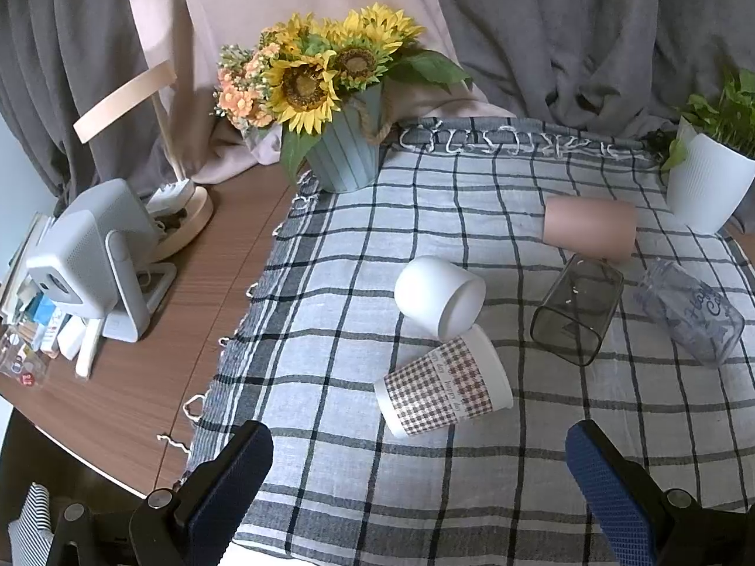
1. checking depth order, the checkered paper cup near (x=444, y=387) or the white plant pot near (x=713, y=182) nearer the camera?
The checkered paper cup.
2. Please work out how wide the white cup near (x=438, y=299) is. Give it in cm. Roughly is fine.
8 cm.
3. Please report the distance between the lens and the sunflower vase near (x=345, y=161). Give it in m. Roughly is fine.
0.46 m.
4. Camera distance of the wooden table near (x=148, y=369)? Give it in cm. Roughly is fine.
36 cm.
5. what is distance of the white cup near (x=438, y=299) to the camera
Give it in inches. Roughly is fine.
12 in.
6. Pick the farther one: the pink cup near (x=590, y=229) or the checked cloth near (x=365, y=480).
The pink cup.
